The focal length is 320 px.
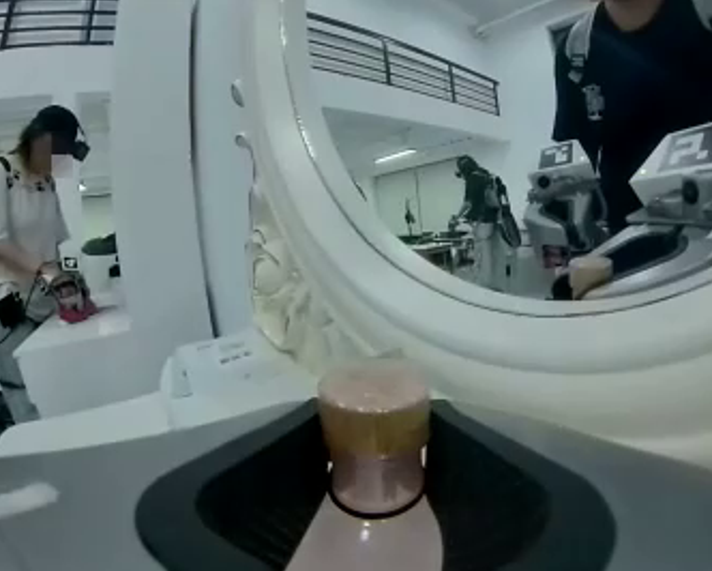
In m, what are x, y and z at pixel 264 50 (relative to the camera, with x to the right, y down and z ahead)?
(-0.101, -0.241, 0.285)

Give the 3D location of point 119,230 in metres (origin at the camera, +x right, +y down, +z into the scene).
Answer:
(-0.675, -0.139, 0.817)

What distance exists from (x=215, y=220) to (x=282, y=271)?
61.8 cm

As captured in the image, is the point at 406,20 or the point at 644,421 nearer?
the point at 644,421

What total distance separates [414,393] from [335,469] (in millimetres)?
37

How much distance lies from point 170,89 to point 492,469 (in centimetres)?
115.1

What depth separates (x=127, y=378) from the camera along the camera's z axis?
88.6 cm

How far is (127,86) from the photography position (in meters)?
0.75

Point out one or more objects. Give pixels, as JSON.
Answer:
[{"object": "small bottle", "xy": [359, 563]}]

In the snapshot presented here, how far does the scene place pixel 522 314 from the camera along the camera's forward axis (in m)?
0.14

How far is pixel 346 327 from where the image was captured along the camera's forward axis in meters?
0.22

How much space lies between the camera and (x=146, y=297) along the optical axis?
2.908 feet

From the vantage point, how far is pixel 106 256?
6.222ft

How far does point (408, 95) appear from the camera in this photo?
4068 millimetres

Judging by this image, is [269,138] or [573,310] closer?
[573,310]

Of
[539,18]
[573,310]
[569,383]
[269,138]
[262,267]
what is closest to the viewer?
[569,383]

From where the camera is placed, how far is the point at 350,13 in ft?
10.94

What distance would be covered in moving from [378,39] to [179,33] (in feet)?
12.87
